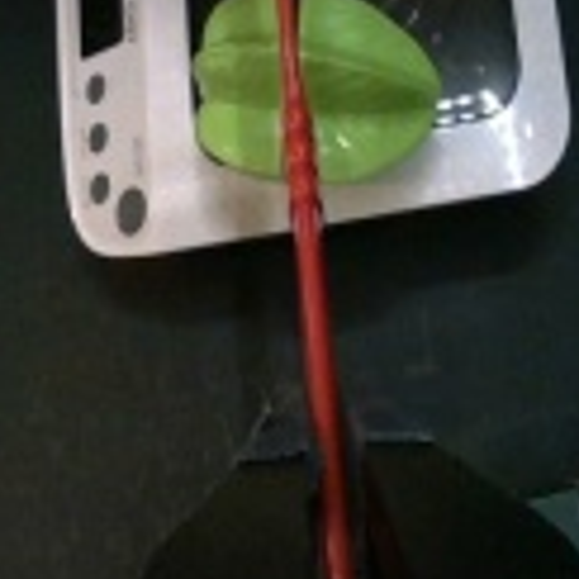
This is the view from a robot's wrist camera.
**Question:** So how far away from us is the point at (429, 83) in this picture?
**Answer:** 0.222m

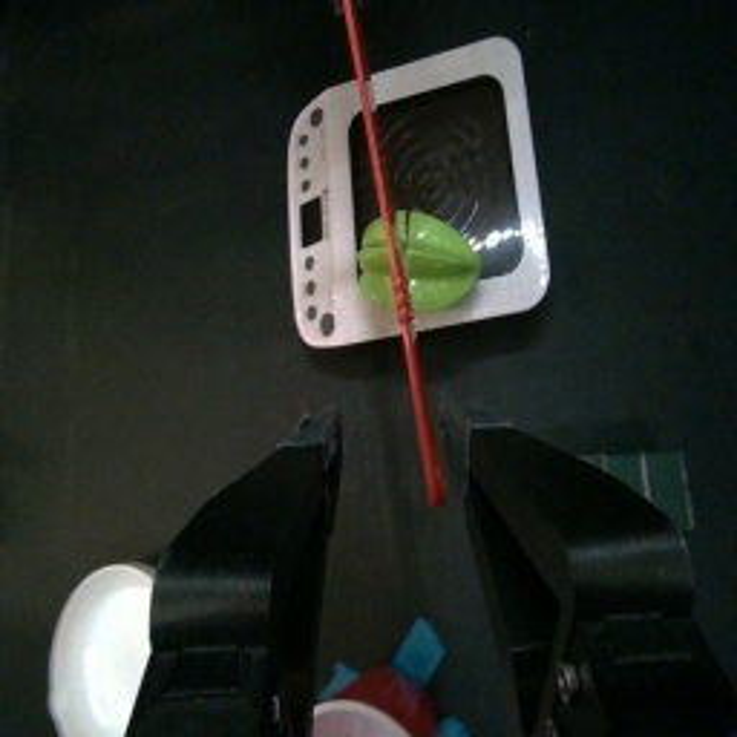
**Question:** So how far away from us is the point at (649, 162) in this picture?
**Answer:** 0.306m

